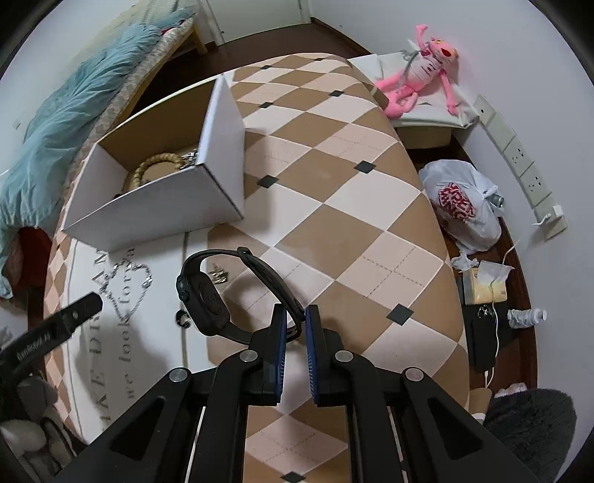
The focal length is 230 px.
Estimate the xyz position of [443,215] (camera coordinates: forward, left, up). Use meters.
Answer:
(0.492, -0.382, 0.095)

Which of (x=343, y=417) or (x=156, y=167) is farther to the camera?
(x=156, y=167)

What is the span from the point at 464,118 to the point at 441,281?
0.693 metres

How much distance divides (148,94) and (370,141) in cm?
207.5

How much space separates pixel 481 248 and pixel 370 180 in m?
0.584

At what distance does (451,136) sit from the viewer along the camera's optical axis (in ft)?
1.961

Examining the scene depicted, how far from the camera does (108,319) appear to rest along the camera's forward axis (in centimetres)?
17.2

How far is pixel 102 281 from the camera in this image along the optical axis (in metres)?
0.189

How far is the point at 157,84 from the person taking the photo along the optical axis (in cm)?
132.1

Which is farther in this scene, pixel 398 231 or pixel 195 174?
pixel 398 231

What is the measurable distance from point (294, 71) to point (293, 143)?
165 millimetres

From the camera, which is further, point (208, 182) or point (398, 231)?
point (398, 231)

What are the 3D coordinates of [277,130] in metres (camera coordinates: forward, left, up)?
(0.209, 0.017, 0.124)

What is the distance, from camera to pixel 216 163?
0.131m

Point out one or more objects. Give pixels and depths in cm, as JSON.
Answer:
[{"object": "checkered tablecloth", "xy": [334, 207], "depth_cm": 17.0}]

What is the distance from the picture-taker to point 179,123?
19.3 centimetres

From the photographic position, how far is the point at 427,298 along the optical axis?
136 millimetres

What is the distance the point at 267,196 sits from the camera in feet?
0.602
